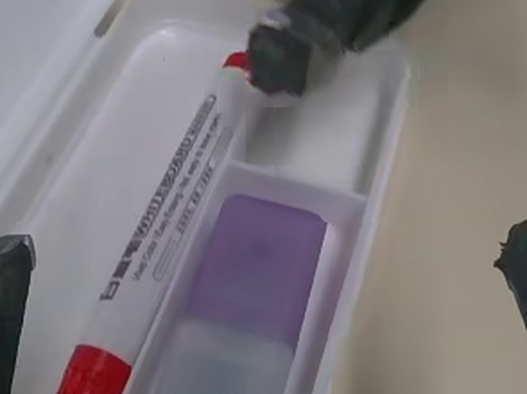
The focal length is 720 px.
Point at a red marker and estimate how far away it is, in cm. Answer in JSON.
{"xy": [103, 359], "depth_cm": 15.1}
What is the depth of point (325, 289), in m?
0.17
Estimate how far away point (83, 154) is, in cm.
19.1
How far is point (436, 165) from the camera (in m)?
0.20
